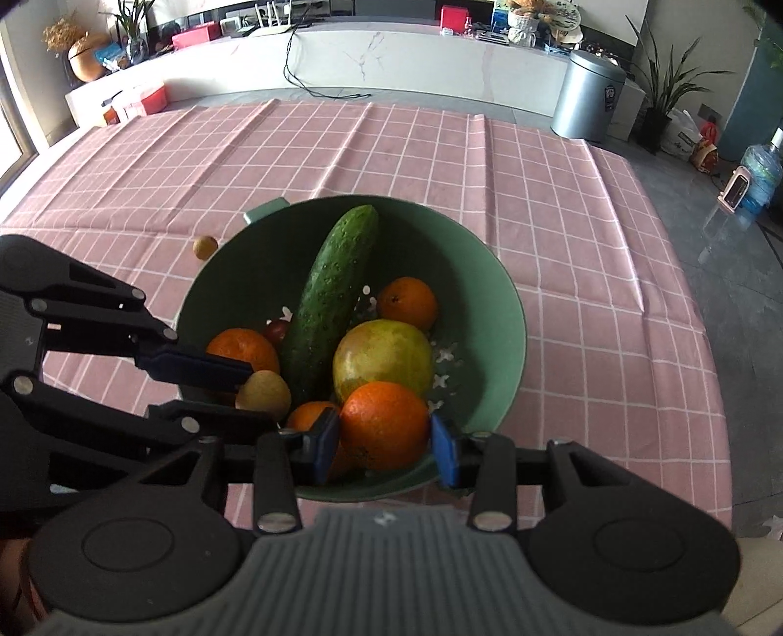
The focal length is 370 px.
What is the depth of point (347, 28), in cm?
124.5
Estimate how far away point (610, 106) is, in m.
1.063
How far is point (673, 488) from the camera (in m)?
0.206
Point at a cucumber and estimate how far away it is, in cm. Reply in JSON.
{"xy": [322, 319], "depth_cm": 22.2}
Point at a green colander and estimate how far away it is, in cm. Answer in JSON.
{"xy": [257, 274], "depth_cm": 24.4}
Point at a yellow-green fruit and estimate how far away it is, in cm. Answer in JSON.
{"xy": [379, 350], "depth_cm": 20.2}
